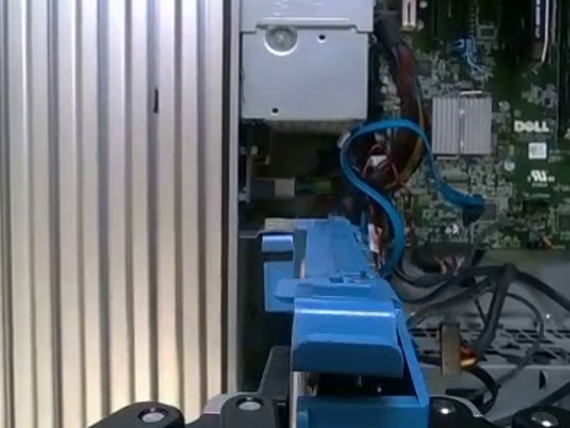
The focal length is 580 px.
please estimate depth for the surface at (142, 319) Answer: 45.3 cm
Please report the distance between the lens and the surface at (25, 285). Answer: 45.3 cm
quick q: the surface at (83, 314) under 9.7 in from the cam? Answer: nope
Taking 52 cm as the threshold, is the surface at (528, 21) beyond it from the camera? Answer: nope
